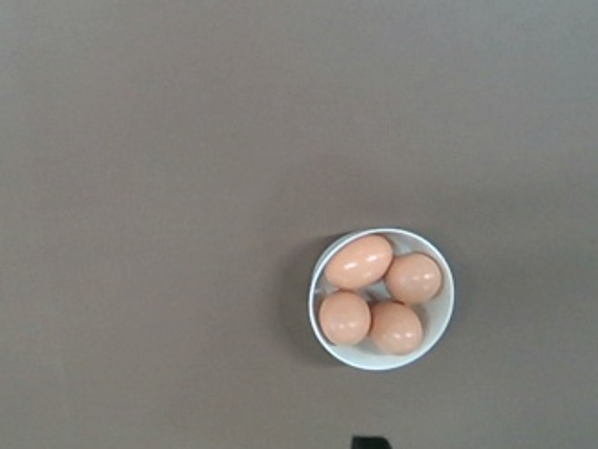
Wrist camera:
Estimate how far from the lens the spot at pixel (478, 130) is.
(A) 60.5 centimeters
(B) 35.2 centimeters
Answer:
A
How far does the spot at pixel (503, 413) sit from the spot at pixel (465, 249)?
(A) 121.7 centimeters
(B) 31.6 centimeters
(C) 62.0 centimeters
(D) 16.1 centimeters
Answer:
D
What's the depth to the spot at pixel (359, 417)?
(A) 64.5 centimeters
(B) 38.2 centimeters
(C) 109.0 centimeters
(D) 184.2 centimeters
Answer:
A
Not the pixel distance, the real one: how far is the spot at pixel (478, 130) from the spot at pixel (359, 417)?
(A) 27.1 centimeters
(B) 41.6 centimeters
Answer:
A
